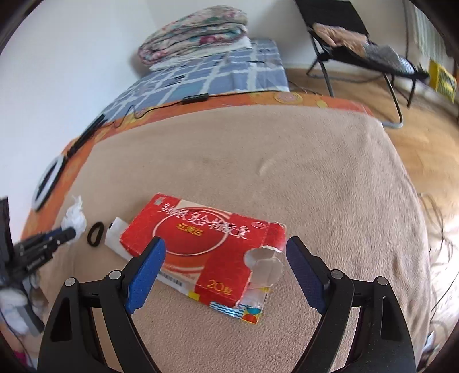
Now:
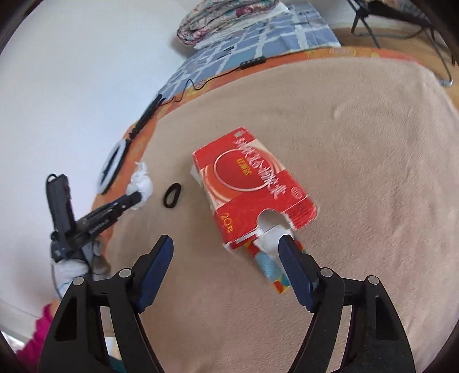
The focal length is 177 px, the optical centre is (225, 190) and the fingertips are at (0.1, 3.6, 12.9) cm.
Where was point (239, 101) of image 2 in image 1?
[170, 142]
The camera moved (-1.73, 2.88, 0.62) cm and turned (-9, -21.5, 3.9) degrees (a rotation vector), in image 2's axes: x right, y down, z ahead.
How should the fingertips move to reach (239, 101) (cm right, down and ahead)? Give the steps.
In image 1: (170, 142)
Lens distortion: too large to triangulate
Estimated depth ≈ 27.0 cm
Right of the camera ≈ 2.4 cm
Down from the camera ≈ -15.1 cm
Offset = (right, down, depth) - fingertips = (2.4, -15.1, 27.0) - (0.1, 3.6, 12.9) = (2.3, -18.7, 14.1) cm
If I closed now, would that point be between the fingertips? no
